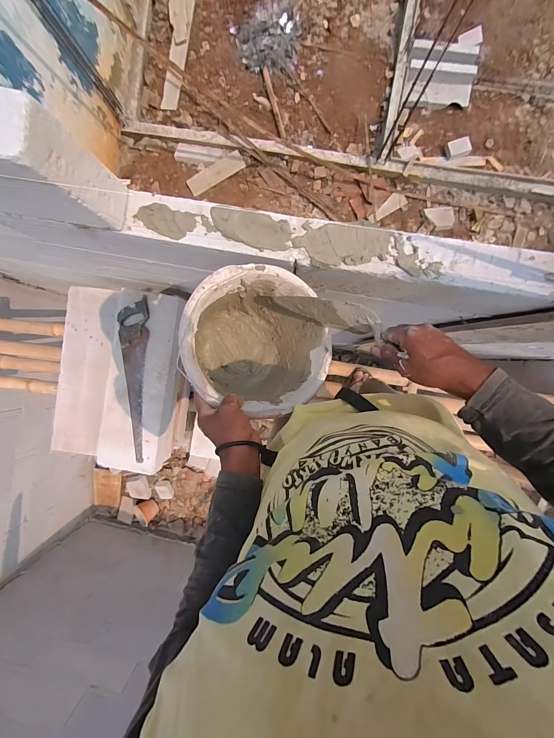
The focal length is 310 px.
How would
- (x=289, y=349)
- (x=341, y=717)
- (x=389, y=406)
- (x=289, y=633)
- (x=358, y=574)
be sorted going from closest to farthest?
1. (x=341, y=717)
2. (x=289, y=633)
3. (x=358, y=574)
4. (x=389, y=406)
5. (x=289, y=349)

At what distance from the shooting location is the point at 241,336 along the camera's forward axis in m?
0.655

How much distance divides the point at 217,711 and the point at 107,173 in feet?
1.985

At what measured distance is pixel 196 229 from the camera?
1.736 feet

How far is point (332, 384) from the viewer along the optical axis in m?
1.341

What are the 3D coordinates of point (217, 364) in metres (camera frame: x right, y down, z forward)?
(-0.120, -0.010, 0.626)

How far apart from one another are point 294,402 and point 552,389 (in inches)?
56.58

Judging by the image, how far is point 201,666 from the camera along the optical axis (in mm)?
167

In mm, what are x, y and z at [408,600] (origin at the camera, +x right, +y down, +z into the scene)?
(68, 120, 162)

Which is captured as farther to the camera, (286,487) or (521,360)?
(521,360)

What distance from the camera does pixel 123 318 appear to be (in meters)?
1.031

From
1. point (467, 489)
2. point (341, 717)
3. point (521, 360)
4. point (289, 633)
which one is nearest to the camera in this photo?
point (341, 717)

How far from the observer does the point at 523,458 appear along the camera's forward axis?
12.97 inches

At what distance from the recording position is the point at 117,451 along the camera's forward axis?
1.069 meters

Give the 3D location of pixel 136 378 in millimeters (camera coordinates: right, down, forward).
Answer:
(-473, 34, 1053)

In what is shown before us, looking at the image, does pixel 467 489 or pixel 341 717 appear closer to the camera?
pixel 341 717

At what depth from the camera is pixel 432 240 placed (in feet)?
1.679

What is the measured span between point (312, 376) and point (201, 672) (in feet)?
1.421

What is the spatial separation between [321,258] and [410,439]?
33.3 centimetres

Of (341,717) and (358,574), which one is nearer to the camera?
(341,717)

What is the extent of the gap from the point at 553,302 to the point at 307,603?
61.4 centimetres

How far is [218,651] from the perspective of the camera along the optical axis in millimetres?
167

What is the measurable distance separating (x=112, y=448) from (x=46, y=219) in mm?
767
